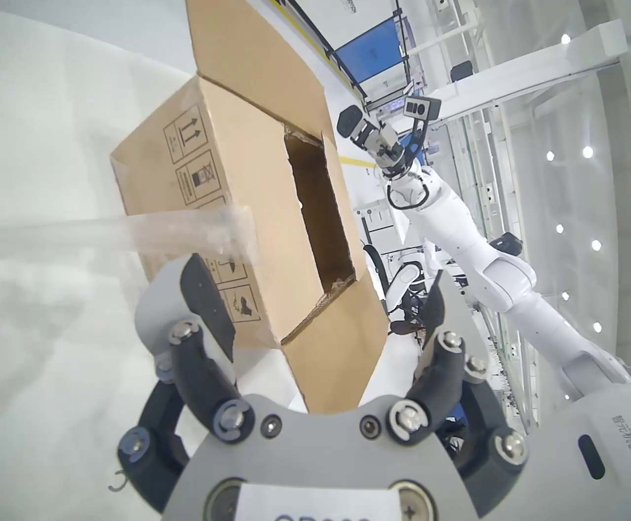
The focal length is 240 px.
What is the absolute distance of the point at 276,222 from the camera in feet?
0.759

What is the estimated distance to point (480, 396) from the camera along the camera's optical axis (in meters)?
0.074

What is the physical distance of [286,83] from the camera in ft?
0.960

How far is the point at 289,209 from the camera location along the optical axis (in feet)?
0.829

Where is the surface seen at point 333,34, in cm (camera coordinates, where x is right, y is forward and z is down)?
(13.7, 283.9, -286.7)

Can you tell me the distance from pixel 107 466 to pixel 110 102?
38.6cm

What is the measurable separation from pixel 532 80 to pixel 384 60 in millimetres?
3730

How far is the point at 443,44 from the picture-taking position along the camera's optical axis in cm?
550.0

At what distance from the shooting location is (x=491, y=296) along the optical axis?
56.9 cm

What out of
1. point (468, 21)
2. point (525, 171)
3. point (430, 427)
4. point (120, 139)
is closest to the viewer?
point (430, 427)

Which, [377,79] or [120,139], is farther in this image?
[377,79]

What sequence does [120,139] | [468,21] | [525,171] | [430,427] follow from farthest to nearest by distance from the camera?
[525,171]
[468,21]
[120,139]
[430,427]

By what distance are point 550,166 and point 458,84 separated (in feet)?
10.615

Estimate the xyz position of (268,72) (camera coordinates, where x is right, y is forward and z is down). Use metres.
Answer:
(-0.062, 0.261, -0.216)

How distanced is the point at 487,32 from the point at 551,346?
836.8 cm

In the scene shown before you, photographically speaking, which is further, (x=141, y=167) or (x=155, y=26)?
(x=155, y=26)

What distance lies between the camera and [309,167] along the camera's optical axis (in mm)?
429

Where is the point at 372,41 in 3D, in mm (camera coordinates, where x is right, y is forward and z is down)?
(714, 3181, -3114)

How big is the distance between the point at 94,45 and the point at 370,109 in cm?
609.3

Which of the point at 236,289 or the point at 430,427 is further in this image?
the point at 236,289

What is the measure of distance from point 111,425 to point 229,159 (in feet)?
0.906

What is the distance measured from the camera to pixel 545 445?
13.89 inches

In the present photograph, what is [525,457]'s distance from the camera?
60 mm
